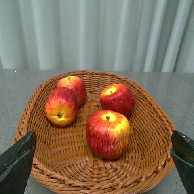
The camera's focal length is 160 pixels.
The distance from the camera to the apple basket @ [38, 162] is 176 mm.
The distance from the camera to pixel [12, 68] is 643 mm.
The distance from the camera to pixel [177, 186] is 233 mm.
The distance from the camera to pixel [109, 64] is 672 mm.
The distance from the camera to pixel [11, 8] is 556 mm.
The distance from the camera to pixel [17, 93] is 458 mm.
